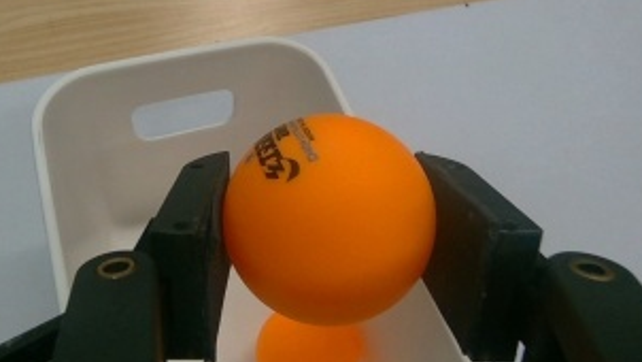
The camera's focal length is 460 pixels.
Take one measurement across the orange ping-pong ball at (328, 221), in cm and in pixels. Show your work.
True size ≈ 4.1 cm
Endpoints: (240, 276), (420, 166)
Size in pixels = √((420 − 240)² + (276 − 166)²) = 211 px
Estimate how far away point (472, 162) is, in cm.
26.9
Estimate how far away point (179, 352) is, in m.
0.081
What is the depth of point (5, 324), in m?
0.201
